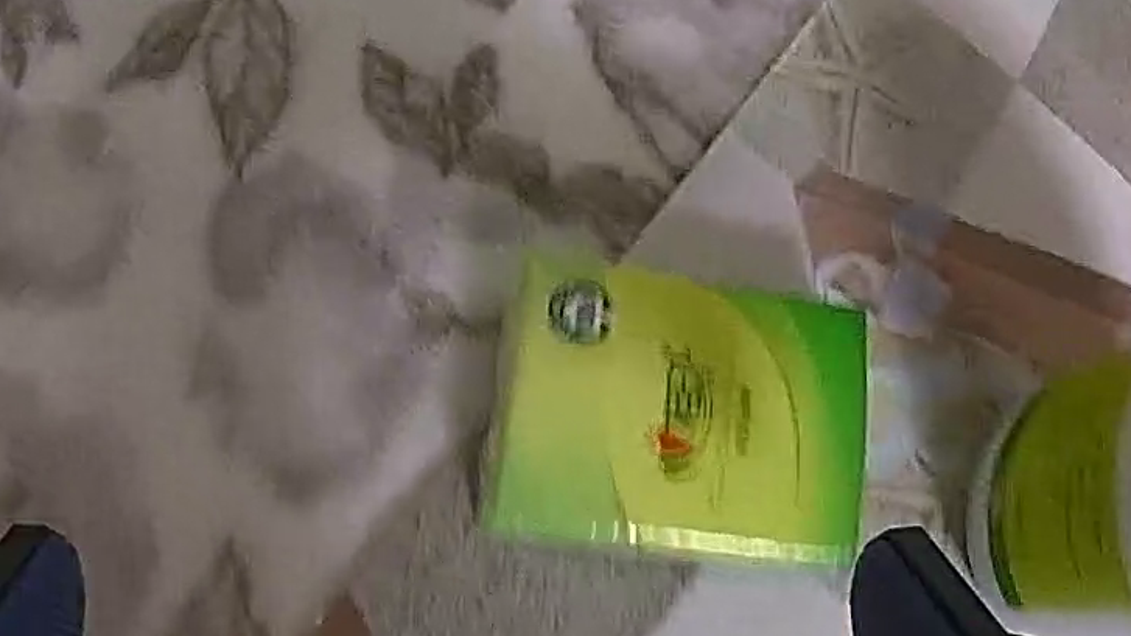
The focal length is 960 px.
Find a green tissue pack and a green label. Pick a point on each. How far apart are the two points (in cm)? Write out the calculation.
Green tissue pack: pixel (668, 417), depth ≈ 15.2 cm
Green label: pixel (1057, 501), depth ≈ 13.3 cm
Gap in the image plane ≈ 6.7 cm
Depth gap = 15.2 − 13.3 = 1.9 cm
Distance = √(gap in the image plane² + depth gap²) = √(6.7² + 1.9²) = 7.0 cm
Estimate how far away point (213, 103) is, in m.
0.195
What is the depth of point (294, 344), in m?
0.179
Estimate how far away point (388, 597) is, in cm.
16.5
